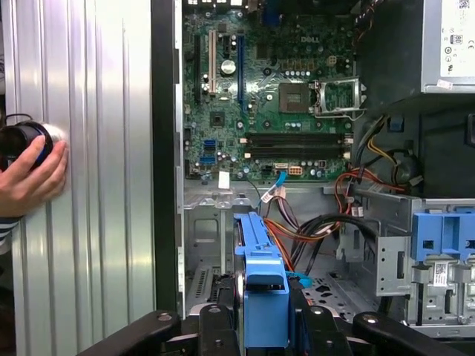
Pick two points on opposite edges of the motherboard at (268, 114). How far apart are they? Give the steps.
Physical size ≈ 23.0 cm
Opposite edges: (268, 16), (268, 179)
Size in the image = 179 − 16 = 163 px
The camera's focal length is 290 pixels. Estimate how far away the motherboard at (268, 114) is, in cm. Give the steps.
Depth = focal length × physical size / size in the image = 290 × 23.0 / 163 = 40.9 cm
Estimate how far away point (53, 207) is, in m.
0.434
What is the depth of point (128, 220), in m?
0.439
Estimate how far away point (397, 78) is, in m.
0.324
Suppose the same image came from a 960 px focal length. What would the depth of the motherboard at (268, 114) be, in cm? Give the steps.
Depth = focal length × physical size / size in the image = 960 × 23.0 / 163 = 135.5 cm
